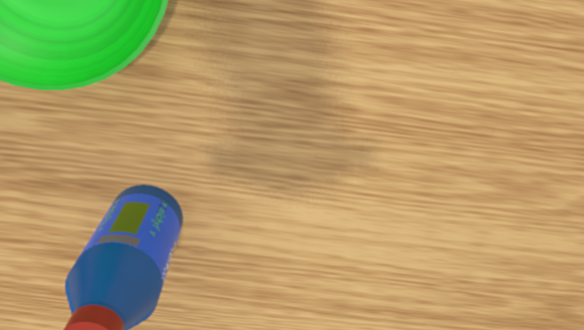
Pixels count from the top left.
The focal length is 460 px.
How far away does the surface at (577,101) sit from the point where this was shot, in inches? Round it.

It's about 14 inches away.

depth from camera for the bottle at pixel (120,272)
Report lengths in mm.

About 266 millimeters.

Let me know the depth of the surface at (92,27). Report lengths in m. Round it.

0.30 meters or so.

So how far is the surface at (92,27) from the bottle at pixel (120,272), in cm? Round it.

I get 16 centimeters.

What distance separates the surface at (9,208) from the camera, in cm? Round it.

The camera is 36 centimeters from the surface at (9,208).

